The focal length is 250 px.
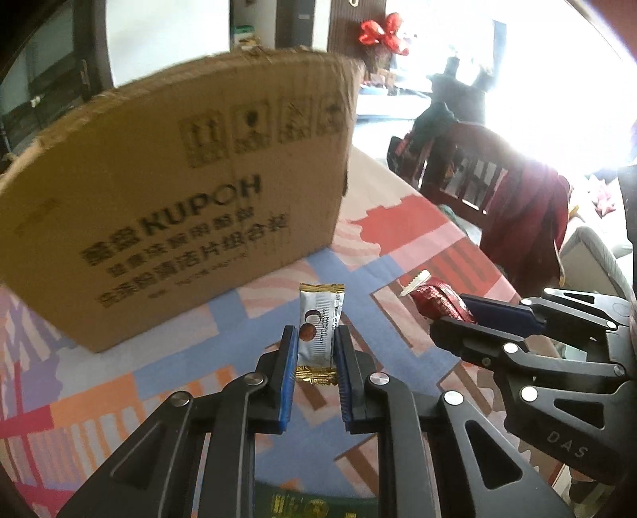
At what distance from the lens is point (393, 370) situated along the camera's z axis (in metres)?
0.151

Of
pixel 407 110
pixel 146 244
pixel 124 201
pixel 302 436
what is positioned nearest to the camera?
pixel 124 201

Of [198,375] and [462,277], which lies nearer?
[198,375]

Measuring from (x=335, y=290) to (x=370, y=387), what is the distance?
0.063 metres

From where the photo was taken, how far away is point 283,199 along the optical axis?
0.135 metres

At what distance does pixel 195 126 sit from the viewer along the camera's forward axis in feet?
0.247

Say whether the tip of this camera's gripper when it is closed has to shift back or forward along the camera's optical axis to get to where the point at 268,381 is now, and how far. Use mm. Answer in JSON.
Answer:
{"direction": "back", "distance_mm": 54}

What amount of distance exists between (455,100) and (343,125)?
1.284 m

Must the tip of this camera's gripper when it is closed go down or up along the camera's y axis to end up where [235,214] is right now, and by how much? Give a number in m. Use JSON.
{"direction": "up", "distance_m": 0.065}

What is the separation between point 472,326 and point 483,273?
143 mm

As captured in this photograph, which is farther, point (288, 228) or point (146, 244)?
point (288, 228)

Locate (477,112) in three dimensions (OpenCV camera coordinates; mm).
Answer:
(778, -761, 793)

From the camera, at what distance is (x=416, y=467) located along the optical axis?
39 millimetres

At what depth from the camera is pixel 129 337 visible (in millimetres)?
141

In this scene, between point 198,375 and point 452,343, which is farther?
point 198,375

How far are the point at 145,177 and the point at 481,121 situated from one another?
131.8cm

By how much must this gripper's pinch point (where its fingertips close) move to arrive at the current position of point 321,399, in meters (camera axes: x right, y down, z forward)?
(0.004, 0.046, 0.008)

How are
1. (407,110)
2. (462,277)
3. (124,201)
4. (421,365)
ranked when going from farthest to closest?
(407,110) > (462,277) > (421,365) > (124,201)

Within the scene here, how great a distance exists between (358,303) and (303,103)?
139mm

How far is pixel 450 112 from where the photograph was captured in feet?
1.160

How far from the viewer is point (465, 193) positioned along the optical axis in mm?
445

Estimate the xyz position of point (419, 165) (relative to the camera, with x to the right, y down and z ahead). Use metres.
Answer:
(0.191, -0.194, 0.392)

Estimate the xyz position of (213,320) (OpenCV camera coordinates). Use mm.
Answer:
(-74, 36, 164)

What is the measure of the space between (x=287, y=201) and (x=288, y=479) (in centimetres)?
16.8

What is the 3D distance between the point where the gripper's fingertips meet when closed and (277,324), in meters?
0.045

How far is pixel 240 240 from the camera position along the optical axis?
5.57 inches

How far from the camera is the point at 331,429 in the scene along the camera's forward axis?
0.418ft
